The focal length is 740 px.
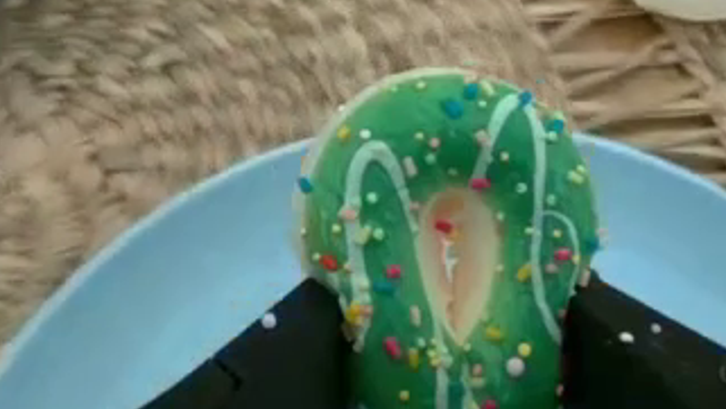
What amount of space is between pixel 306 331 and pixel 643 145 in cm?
12.2

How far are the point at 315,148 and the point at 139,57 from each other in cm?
10.0

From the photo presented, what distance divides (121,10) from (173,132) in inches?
1.58

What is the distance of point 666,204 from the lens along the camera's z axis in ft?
0.487

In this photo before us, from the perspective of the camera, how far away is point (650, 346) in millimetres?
78

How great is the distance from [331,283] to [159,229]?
0.187 feet

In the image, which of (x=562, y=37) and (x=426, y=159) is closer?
(x=426, y=159)

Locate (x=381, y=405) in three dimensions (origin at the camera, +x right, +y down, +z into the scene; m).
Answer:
(0.002, 0.024, 0.090)

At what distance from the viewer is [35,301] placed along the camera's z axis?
0.151 m

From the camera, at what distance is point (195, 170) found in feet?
0.544

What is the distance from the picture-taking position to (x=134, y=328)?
0.447ft

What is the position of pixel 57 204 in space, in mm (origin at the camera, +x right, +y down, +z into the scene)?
(-66, 0, 160)

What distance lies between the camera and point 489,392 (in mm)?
89

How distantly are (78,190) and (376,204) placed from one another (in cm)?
9.7

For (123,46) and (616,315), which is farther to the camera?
(123,46)

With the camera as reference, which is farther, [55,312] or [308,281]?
[55,312]

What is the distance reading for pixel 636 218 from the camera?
5.91 inches

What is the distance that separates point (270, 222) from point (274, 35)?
60 millimetres

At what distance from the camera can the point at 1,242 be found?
15.6 centimetres

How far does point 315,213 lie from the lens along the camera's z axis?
9.3 cm

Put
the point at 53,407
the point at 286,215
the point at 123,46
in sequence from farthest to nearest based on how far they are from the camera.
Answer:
the point at 123,46
the point at 286,215
the point at 53,407

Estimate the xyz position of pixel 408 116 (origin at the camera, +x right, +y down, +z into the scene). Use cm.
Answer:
(0.6, -1.1, 9.1)

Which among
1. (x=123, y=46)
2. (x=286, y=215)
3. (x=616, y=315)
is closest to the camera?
(x=616, y=315)
